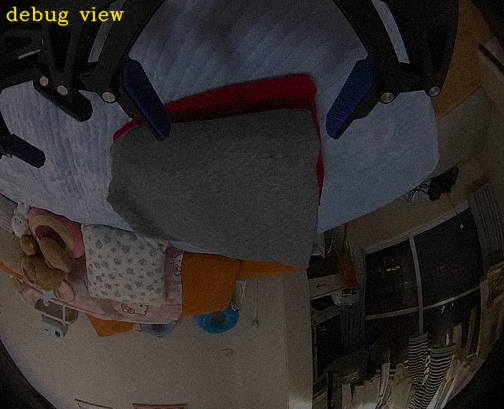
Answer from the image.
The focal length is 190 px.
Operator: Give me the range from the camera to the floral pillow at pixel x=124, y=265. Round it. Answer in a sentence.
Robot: The camera is separated from the floral pillow at pixel x=124, y=265 by 63 cm.
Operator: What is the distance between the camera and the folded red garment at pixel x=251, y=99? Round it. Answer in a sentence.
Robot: The camera sees the folded red garment at pixel x=251, y=99 at a depth of 19 cm.
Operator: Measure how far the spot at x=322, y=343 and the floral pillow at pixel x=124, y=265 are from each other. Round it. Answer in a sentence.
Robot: The distance from the spot at x=322, y=343 to the floral pillow at pixel x=124, y=265 is 237 cm.
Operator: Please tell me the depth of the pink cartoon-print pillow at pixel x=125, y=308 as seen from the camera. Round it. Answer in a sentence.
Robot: The distance between the camera and the pink cartoon-print pillow at pixel x=125, y=308 comes out to 73 cm.
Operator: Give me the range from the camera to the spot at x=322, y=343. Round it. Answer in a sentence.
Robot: The camera sees the spot at x=322, y=343 at a depth of 172 cm.
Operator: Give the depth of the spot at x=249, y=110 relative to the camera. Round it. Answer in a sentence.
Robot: The camera is separated from the spot at x=249, y=110 by 19 cm.
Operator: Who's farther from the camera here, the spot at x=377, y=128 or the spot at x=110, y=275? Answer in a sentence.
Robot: Of the two, the spot at x=377, y=128 and the spot at x=110, y=275, the farther is the spot at x=110, y=275.
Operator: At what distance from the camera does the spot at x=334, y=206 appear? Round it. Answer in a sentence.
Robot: The spot at x=334, y=206 sits 52 cm from the camera.
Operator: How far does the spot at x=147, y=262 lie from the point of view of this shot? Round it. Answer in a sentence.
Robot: The spot at x=147, y=262 is at a depth of 68 cm.
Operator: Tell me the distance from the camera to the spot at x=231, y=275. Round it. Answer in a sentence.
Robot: The z-distance from the camera to the spot at x=231, y=275 is 107 cm.
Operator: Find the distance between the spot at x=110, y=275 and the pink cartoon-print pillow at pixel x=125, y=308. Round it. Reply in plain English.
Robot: Straight-line distance, the spot at x=110, y=275 to the pink cartoon-print pillow at pixel x=125, y=308: 30 cm.
